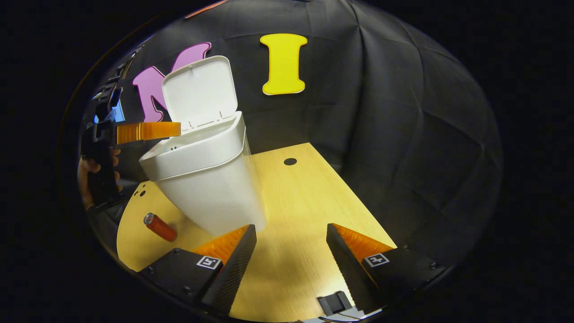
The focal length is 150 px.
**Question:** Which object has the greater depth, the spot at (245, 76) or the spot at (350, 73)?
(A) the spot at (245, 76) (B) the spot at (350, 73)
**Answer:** B

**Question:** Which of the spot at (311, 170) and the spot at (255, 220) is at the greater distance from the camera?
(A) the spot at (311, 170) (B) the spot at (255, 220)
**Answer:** A

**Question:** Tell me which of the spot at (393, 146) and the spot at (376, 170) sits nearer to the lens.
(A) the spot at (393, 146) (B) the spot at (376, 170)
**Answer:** A

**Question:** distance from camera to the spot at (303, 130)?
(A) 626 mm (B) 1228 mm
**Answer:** A

